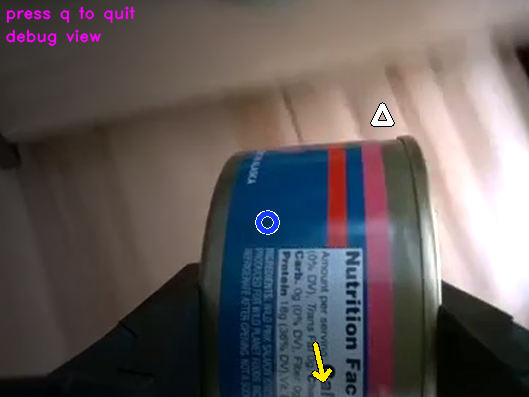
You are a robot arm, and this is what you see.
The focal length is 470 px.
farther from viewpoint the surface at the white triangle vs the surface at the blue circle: the surface at the white triangle
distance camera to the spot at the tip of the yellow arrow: 3.2 in
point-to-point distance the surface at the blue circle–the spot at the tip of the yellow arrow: 1.2 in
